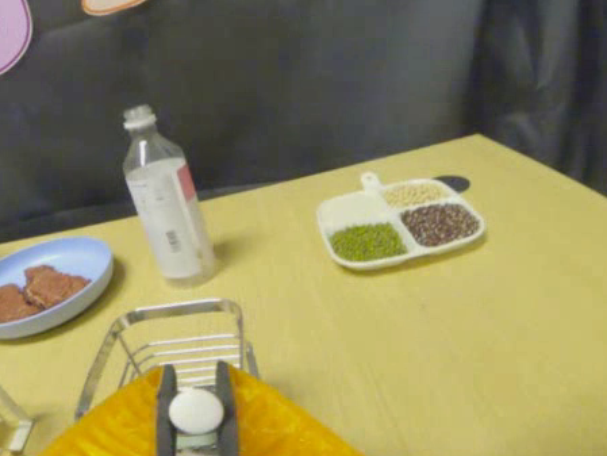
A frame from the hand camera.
the spot at <143, 6> distance from viewpoint: 0.572 meters.
farther from lens, the spot at <335, 61> or the spot at <0, 314>: The spot at <335, 61>.
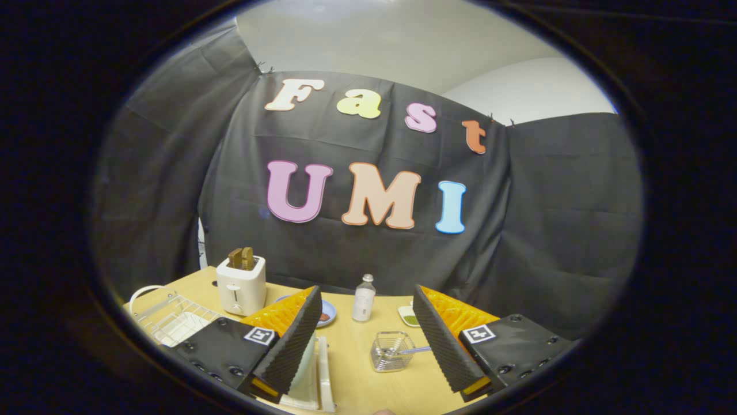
the spot at <282, 280> distance from viewpoint: 0.765 meters.
farther from lens, the spot at <415, 343> or the spot at <398, 217>: The spot at <398, 217>.
